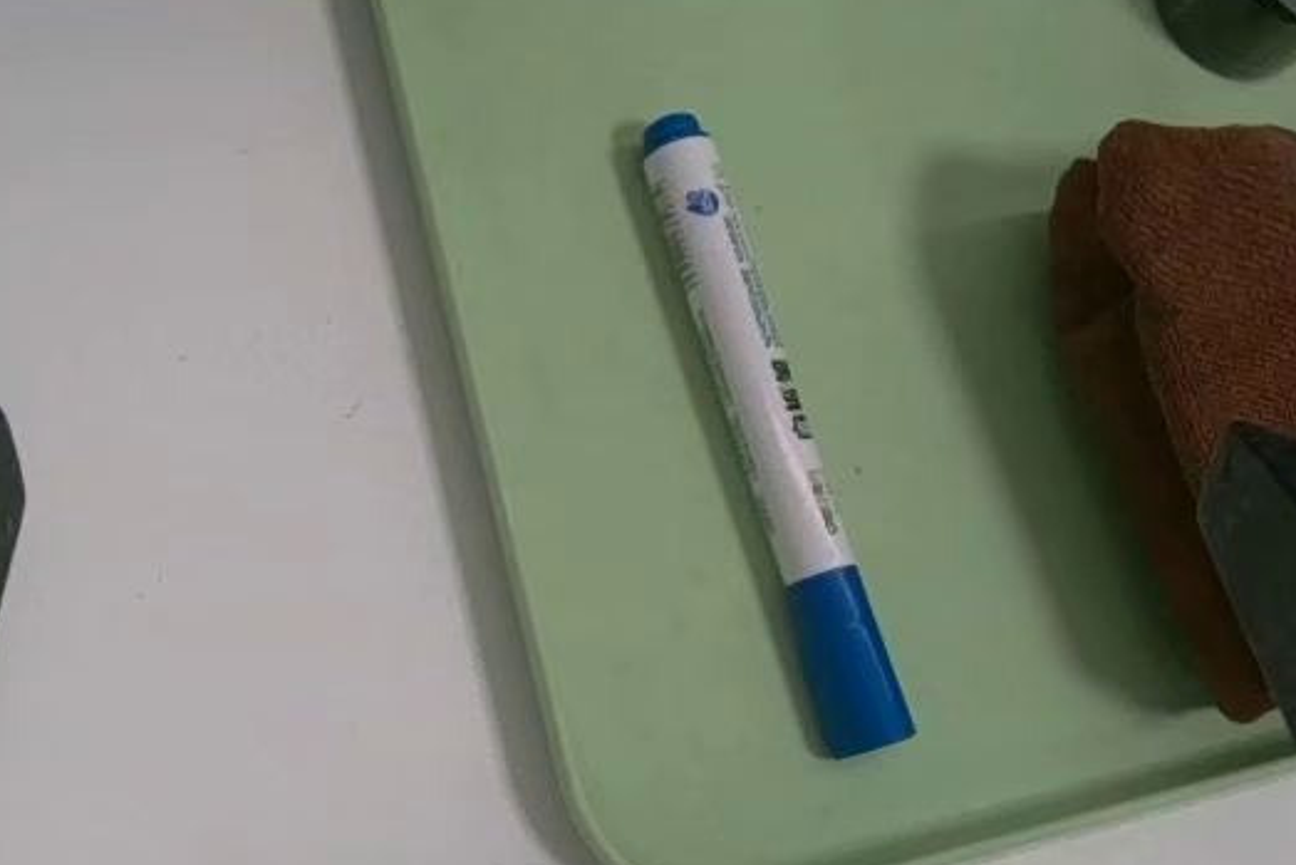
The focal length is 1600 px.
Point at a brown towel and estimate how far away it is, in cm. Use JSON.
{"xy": [1230, 308], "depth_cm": 32.8}
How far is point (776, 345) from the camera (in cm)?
34.2
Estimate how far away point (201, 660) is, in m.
0.311
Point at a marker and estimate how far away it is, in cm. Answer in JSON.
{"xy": [853, 692], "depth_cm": 32.8}
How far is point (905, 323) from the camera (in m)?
0.370
